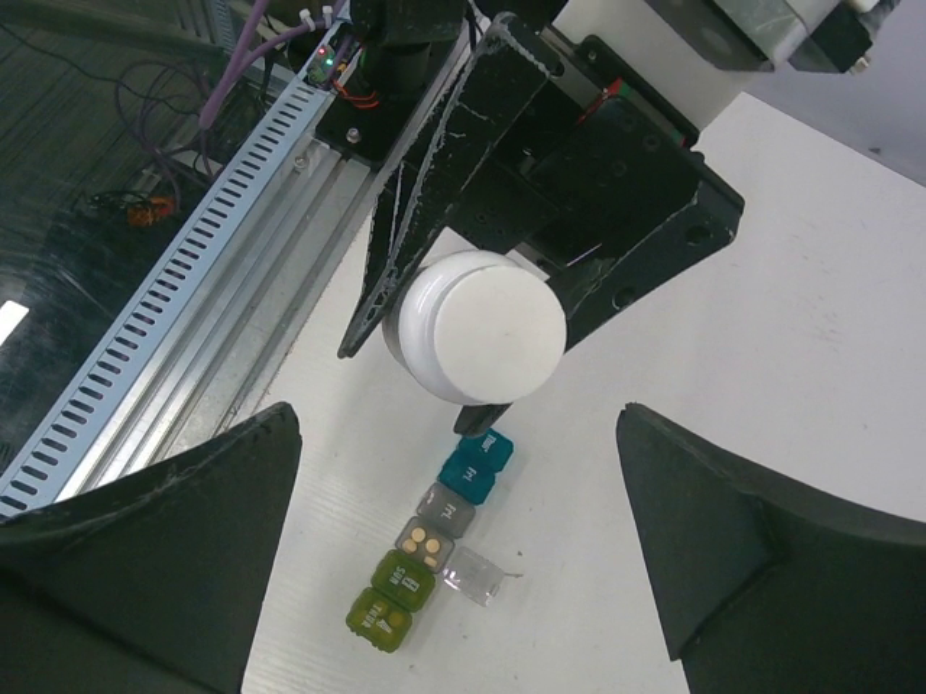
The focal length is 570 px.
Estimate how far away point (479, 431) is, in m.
0.220
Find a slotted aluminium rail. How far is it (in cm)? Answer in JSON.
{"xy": [188, 275], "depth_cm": 45.5}
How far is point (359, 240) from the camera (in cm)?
49.5
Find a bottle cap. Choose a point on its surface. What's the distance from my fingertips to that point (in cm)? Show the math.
Where the fingertips would meet: pixel (459, 417), depth ≈ 14.9 cm
Bottle cap: pixel (482, 328), depth ≈ 15.5 cm
Forward = object depth - fingertip depth = 15.5 - 14.9 = 0.6 cm
Right of the fingertips ≈ 0.6 cm
Down from the fingertips ≈ -2.4 cm
Distance = √(forward² + right² + down²) = √(0.6² + 0.6² + (-2.4)²) = 2.5 cm
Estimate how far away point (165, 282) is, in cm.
44.9
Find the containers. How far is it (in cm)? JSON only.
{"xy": [427, 538], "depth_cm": 40.7}
